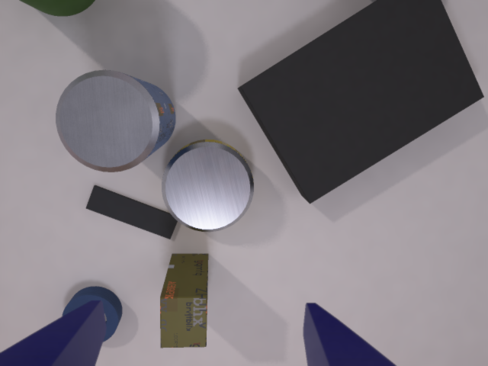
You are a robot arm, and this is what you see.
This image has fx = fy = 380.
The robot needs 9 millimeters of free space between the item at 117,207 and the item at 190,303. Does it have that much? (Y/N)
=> Y.
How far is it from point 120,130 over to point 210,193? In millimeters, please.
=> 121
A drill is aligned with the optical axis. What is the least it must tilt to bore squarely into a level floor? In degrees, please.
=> 12
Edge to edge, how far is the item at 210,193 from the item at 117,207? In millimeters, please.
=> 4
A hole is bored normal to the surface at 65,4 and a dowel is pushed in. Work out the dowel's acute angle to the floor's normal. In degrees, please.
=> 89
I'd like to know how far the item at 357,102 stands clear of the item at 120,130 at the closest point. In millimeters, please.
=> 63
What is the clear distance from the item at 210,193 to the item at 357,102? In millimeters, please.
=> 30
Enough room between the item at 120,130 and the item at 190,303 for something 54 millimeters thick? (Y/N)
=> Y.
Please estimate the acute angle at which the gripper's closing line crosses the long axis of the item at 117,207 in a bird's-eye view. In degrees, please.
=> 22
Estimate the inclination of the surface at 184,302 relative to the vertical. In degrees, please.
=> 89
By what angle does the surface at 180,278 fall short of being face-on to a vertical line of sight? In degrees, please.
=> 90
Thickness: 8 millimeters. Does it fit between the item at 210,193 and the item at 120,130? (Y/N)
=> Y.
